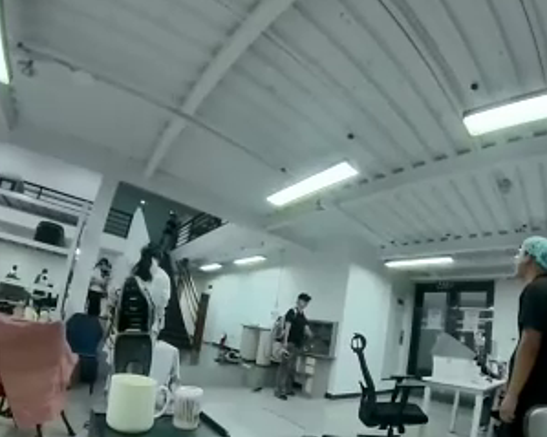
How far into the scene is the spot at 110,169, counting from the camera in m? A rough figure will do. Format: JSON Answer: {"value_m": 3.9}
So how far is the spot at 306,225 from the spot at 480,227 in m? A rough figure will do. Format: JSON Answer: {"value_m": 3.0}
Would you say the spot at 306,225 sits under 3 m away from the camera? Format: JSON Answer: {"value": false}
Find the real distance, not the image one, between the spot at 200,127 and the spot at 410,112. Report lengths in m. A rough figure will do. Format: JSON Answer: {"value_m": 2.0}
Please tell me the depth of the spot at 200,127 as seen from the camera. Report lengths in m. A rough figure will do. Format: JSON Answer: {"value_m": 3.0}
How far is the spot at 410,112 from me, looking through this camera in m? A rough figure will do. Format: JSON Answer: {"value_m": 2.4}
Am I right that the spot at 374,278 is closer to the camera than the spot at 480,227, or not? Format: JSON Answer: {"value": false}
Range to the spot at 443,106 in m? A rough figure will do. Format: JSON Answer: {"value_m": 2.2}
